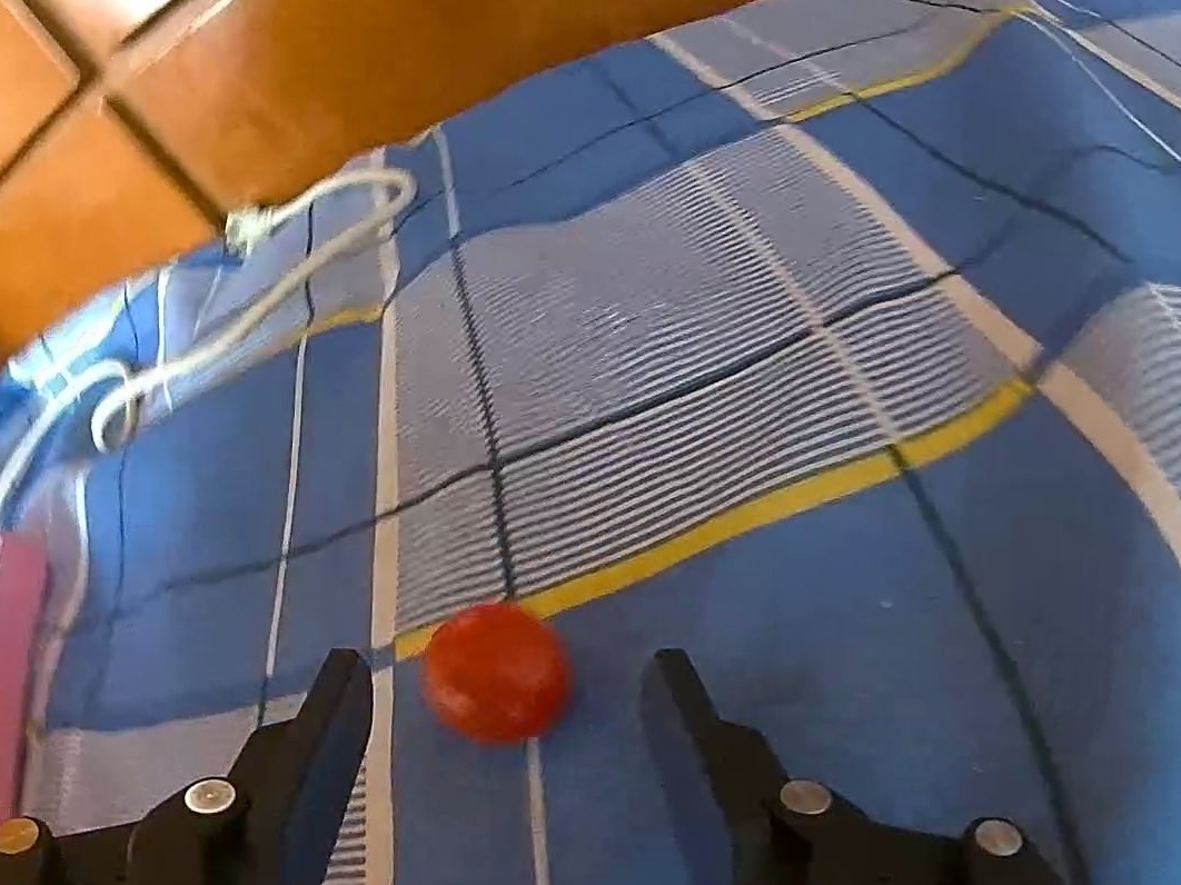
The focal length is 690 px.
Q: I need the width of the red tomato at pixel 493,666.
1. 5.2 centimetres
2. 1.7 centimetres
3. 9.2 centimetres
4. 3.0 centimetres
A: 4
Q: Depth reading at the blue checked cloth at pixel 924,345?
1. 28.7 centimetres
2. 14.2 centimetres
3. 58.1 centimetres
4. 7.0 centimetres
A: 2
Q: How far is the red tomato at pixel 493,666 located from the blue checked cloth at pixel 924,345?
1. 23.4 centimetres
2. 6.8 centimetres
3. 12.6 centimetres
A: 3
